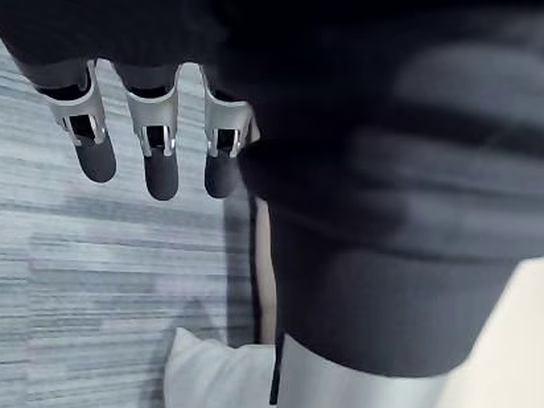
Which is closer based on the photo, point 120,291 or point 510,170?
point 510,170

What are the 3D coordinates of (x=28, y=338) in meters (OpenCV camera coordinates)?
(-0.332, 0.183, 0.502)

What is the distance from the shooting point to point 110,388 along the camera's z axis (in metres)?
0.551

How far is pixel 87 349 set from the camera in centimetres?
54.4

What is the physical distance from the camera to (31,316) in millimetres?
510

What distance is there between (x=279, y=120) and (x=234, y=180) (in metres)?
0.107

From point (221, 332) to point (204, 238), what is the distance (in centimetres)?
17.1

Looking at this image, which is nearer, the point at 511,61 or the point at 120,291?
the point at 511,61

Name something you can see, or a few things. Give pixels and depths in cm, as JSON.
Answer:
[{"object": "dark ribbed cover", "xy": [398, 153], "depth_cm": 5.3}]

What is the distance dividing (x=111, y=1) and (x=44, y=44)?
0.074 ft

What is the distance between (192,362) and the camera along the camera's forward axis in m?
0.607

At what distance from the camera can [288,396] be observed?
2.59 inches

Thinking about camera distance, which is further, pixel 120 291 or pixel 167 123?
pixel 120 291

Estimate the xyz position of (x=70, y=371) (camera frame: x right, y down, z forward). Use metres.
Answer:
(-0.287, 0.238, 0.525)

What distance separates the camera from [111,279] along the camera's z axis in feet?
1.924

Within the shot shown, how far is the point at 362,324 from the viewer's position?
0.057 meters

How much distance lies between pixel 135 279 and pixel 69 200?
0.156 metres

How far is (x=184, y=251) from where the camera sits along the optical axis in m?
0.676
